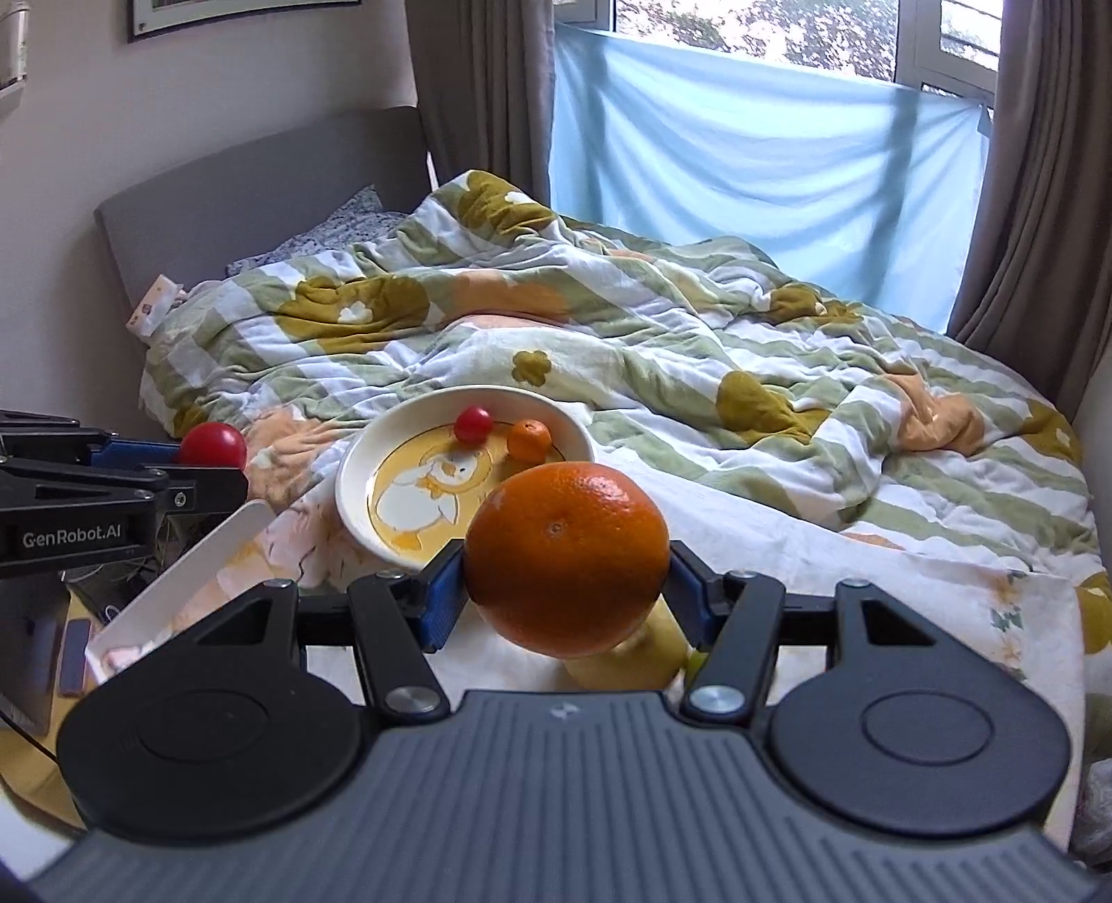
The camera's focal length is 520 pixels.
I'm about to grab the large orange. How wide is it? A rough figure will do. Write numbers in words. -> two inches
Which one is deeper in the image, the white bowl or the large orange? -> the white bowl
